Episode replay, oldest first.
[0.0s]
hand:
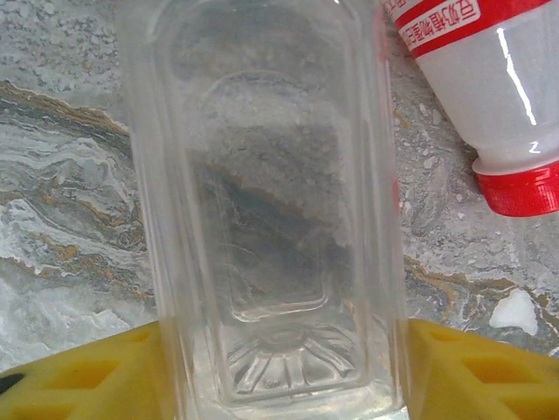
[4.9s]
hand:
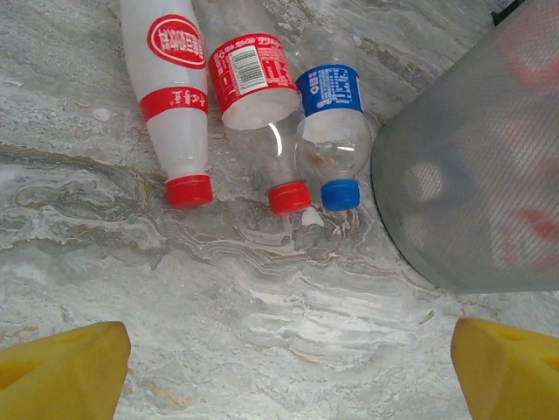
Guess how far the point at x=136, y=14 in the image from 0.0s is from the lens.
The depth of the point at x=136, y=14 in the image from 0.0s is 4.5 inches.
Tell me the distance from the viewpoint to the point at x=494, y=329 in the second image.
From where the picture was taken, the point at x=494, y=329 in the second image is about 3.2 inches away.
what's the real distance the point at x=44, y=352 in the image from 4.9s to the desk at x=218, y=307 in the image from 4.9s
The distance separating the point at x=44, y=352 in the image from 4.9s and the desk at x=218, y=307 in the image from 4.9s is roughly 6.8 inches.
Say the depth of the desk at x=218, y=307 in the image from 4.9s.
The scene depth at the desk at x=218, y=307 in the image from 4.9s is 9.5 inches.
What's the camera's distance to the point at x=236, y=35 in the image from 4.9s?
The scene depth at the point at x=236, y=35 in the image from 4.9s is 10.1 inches.
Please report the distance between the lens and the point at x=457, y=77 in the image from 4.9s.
Relative to the camera, the point at x=457, y=77 in the image from 4.9s sits at a depth of 10.4 inches.
